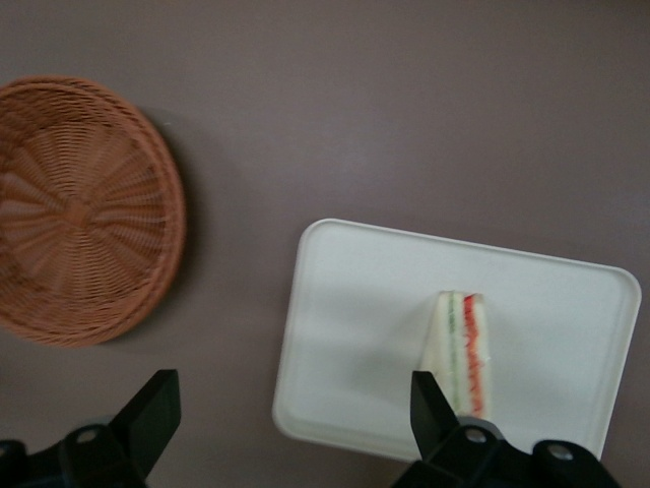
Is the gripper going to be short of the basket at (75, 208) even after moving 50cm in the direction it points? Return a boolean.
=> false
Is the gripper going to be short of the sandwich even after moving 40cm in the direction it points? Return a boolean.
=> false
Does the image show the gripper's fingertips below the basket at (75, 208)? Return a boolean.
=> true
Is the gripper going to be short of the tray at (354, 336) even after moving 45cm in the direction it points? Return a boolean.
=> false
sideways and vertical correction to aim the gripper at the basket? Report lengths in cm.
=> left: 28.2cm / up: 4.9cm
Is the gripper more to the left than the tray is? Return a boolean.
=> true
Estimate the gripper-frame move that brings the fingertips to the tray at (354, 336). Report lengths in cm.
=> right: 4.6cm / down: 9.8cm / forward: 28.6cm
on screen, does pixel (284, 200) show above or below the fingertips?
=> above
